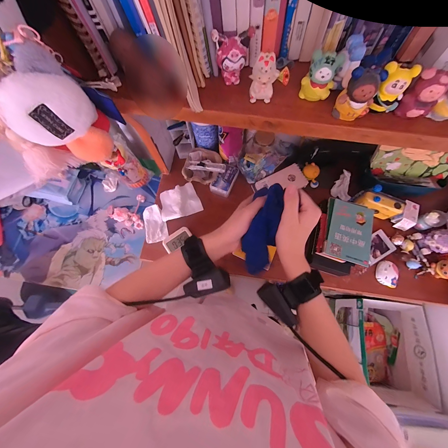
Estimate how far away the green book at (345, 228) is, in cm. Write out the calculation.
Opposite edges: (352, 202), (345, 261)
Actual size ≈ 14.1 cm
Size in pixels = sqrt((352 - 345)^2 + (261 - 202)^2) = 59 px
Focal length ≈ 210 px
Distance = focal length * actual size / size in pixels = 210 * 14.1 / 59 = 50.2 cm
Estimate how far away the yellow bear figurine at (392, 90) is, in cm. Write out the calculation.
Opposite edges: (401, 63), (383, 112)
Actual size ≈ 6.3 cm
Size in pixels = sqrt((401 - 383)^2 + (112 - 63)^2) = 52 px
Distance = focal length * actual size / size in pixels = 210 * 6.3 / 52 = 25.4 cm
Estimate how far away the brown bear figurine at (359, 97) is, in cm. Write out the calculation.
Opposite edges: (372, 68), (344, 120)
Actual size ≈ 7.2 cm
Size in pixels = sqrt((372 - 344)^2 + (120 - 68)^2) = 59 px
Distance = focal length * actual size / size in pixels = 210 * 7.2 / 59 = 25.6 cm
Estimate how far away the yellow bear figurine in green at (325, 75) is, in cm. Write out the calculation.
Opposite edges: (330, 52), (310, 101)
Actual size ≈ 6.6 cm
Size in pixels = sqrt((330 - 310)^2 + (101 - 52)^2) = 53 px
Distance = focal length * actual size / size in pixels = 210 * 6.6 / 53 = 26.2 cm
